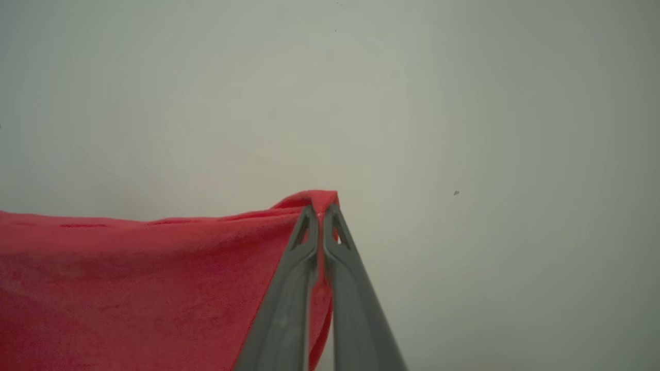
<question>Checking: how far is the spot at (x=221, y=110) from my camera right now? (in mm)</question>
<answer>Its depth is about 301 millimetres.</answer>
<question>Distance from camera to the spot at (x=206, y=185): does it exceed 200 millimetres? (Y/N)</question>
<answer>Y.</answer>
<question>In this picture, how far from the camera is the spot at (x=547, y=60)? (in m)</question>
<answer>The spot at (x=547, y=60) sits about 0.34 metres away.</answer>
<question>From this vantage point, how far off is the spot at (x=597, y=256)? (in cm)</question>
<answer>It's roughly 38 centimetres from the lens.</answer>
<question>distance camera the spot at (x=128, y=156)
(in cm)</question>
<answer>31 centimetres.</answer>
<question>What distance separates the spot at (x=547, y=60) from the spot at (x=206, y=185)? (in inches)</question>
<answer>They're about 19 inches apart.</answer>
